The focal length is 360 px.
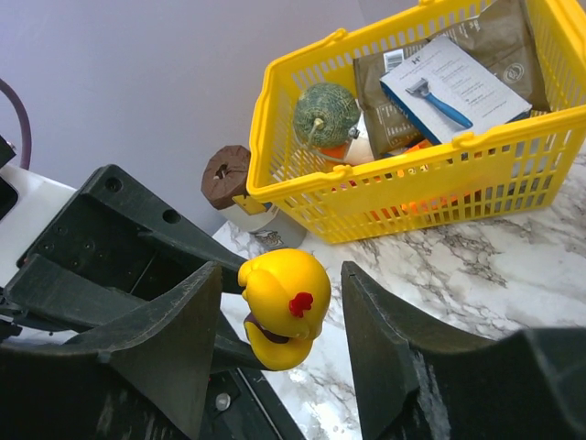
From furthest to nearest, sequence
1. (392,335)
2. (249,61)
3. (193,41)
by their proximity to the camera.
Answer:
(249,61) → (193,41) → (392,335)

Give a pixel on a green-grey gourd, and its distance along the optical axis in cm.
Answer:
[326, 115], 63.1 cm

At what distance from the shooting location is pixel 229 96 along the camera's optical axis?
0.757m

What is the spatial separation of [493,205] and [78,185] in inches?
28.39

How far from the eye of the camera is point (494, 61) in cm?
52.2

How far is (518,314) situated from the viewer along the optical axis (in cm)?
50.9

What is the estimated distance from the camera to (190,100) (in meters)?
0.713

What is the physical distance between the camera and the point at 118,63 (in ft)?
2.004

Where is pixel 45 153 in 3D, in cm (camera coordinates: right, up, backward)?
(-42.8, 11.7, -60.9)

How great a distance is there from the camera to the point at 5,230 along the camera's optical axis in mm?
174

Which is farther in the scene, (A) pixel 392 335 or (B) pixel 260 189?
(B) pixel 260 189

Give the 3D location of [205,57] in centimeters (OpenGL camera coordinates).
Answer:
(-17.4, 31.8, -69.0)

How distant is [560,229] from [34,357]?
25.97 inches

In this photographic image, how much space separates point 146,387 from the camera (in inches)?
2.88

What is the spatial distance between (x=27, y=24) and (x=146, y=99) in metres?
0.195

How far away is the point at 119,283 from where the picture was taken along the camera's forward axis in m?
0.193

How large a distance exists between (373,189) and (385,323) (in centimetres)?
44.6

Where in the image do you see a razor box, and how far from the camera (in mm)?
(453,87), 509 mm

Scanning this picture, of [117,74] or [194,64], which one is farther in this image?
[194,64]
